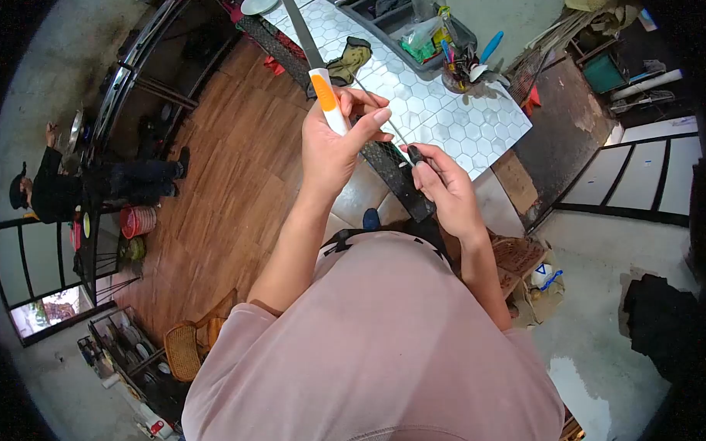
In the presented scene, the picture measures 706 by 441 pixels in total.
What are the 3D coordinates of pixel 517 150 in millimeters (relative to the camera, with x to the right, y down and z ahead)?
(1099, -464, 1246)

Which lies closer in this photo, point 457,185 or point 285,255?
point 457,185

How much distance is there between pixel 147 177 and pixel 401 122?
2053 millimetres

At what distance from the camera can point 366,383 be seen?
0.168m

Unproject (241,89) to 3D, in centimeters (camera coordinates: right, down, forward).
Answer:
(-84.0, -99.8, 144.9)

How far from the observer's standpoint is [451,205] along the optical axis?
0.270m

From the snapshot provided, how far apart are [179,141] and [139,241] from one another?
1.045 meters

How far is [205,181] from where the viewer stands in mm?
1533

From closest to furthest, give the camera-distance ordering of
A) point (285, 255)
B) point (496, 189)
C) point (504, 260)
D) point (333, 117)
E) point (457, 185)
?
1. point (333, 117)
2. point (457, 185)
3. point (285, 255)
4. point (504, 260)
5. point (496, 189)

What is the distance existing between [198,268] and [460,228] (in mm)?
1961

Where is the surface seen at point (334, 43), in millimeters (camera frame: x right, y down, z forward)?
(-63, -642, 680)

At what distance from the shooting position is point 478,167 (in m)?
0.667

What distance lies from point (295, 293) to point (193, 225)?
168.8 centimetres

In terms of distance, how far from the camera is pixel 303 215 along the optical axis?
27.1 centimetres

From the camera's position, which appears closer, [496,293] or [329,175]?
[329,175]

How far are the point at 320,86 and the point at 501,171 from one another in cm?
146.8

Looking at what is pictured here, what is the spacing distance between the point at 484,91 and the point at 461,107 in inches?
4.95

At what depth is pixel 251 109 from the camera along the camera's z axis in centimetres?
145.8

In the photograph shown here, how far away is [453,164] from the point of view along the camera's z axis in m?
0.271

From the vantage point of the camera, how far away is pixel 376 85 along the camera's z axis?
69.1 centimetres

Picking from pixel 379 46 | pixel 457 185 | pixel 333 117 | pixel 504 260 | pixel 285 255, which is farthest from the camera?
pixel 504 260

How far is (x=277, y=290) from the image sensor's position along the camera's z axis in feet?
1.072

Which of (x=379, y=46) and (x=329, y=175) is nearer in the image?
(x=329, y=175)
